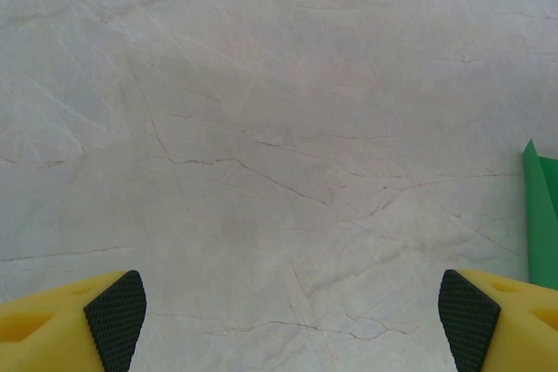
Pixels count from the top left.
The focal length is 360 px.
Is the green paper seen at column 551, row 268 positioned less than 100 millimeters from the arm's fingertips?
No.
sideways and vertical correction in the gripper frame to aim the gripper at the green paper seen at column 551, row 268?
Right: 148 millimeters / down: 74 millimeters.
